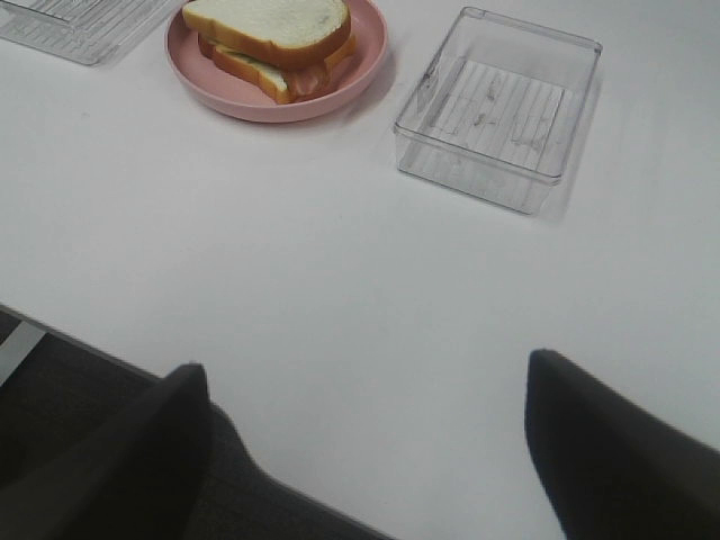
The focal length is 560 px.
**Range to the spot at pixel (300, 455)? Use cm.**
33.6 centimetres.

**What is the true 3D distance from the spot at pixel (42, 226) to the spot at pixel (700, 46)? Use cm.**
64.7 centimetres.

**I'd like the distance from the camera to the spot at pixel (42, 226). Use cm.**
42.6 centimetres.

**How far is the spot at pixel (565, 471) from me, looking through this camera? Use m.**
0.102 metres.

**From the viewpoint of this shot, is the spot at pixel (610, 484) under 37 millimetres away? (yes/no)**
No.

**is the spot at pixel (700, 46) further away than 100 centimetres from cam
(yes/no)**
No.

